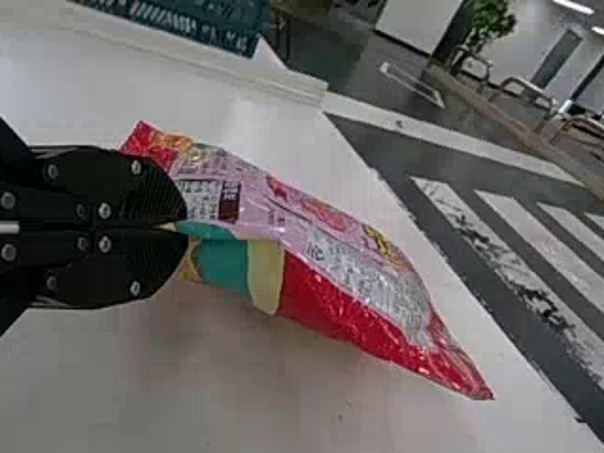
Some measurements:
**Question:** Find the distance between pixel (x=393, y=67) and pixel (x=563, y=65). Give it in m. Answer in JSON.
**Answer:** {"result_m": 7.78}

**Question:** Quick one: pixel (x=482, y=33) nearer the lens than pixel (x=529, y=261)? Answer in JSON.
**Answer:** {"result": false}

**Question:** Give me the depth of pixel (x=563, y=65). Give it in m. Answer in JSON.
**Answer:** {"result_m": 11.39}

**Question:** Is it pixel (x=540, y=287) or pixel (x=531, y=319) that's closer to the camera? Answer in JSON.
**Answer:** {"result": "pixel (x=531, y=319)"}

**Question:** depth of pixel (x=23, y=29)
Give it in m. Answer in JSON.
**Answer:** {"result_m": 0.51}

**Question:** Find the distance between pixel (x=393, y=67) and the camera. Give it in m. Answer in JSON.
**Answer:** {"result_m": 6.77}

